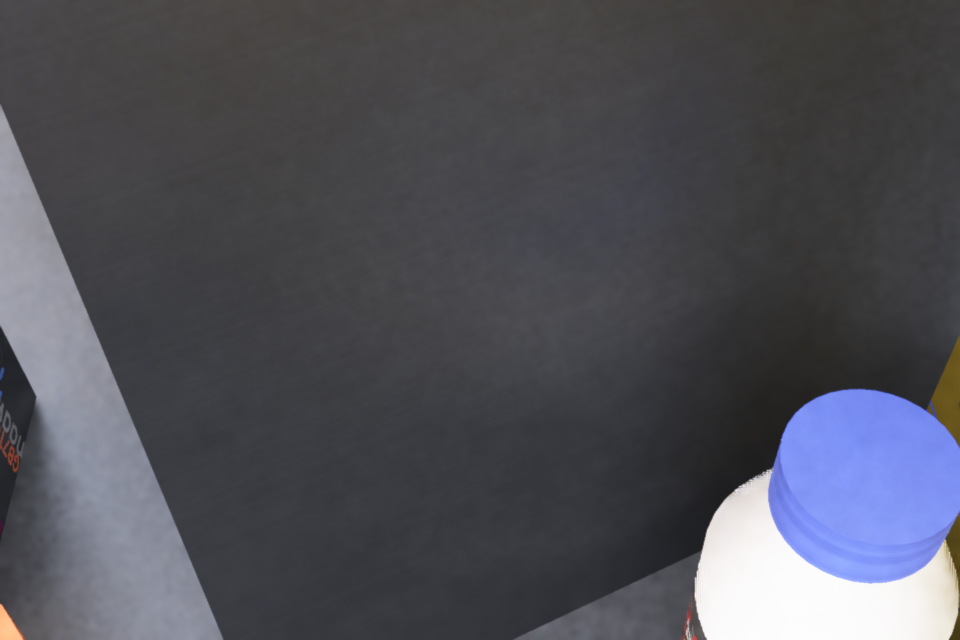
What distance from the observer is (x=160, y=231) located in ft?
0.548

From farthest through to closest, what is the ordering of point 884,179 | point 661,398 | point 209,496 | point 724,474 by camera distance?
point 724,474 > point 661,398 > point 884,179 > point 209,496

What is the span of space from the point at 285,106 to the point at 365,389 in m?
0.065

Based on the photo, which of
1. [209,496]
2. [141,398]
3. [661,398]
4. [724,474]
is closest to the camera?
[141,398]

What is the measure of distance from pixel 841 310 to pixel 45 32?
18.5 centimetres

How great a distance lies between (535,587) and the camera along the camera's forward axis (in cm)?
30.1

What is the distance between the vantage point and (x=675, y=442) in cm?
28.0

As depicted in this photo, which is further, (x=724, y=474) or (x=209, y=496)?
(x=724, y=474)

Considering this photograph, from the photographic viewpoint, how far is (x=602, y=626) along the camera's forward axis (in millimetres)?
319

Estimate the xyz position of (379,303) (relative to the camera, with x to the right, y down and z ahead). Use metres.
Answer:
(-0.016, -0.003, 0.198)

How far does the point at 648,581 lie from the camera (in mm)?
326

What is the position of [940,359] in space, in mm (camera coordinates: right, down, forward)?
(115, 10, 313)

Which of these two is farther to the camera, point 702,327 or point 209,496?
point 702,327

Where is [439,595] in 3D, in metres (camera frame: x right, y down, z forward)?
(-0.009, 0.062, 0.281)

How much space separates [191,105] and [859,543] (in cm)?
12.1

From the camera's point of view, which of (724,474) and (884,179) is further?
(724,474)

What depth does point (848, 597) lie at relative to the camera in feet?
0.690

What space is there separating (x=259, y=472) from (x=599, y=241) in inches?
2.77

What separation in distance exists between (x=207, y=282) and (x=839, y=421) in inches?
4.20

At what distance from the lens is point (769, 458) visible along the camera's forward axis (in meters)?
0.309

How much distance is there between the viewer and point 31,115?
14.5cm

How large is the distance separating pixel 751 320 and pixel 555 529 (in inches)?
2.62

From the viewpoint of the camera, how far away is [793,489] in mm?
203
